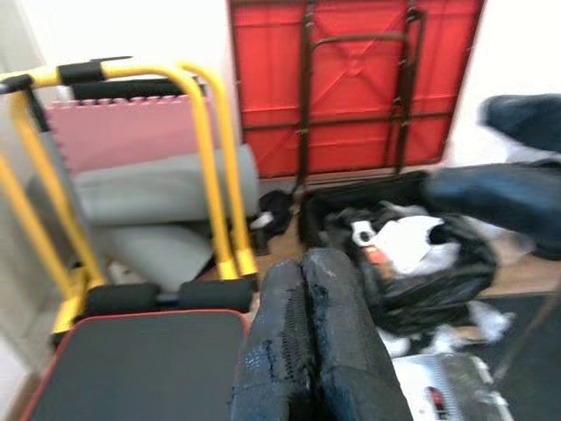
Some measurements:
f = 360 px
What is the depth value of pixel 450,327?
Approx. 102.6 centimetres

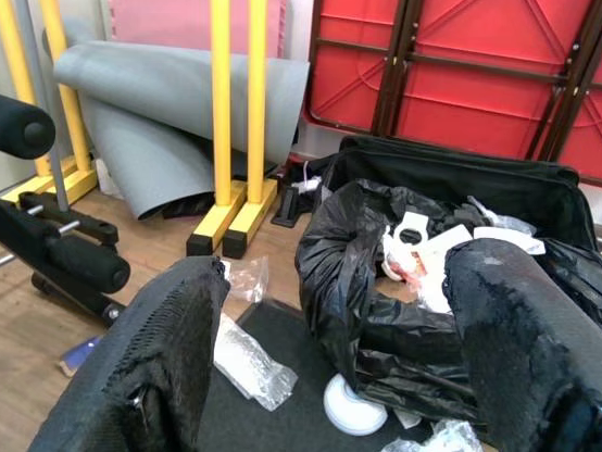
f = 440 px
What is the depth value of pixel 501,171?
Approx. 89.2 centimetres

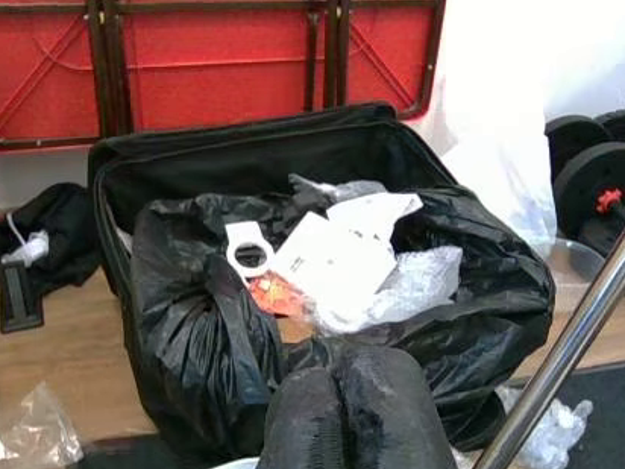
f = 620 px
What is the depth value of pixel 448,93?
Approx. 130.6 centimetres

